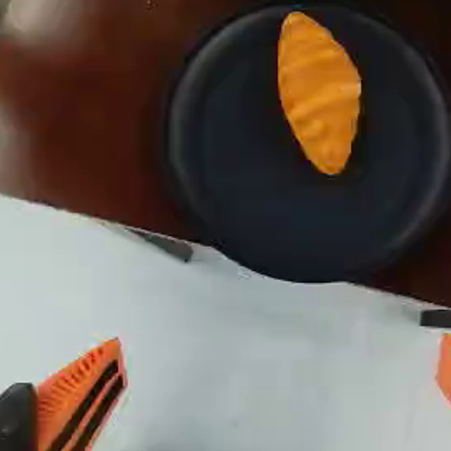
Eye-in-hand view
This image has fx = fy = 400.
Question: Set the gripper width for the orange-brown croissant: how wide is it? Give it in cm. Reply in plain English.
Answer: Roughly 6.3 cm.

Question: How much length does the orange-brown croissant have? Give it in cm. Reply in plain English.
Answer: Best guess, 11.6 cm.

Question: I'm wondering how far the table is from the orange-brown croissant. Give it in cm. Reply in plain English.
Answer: It comes to 20.5 cm.

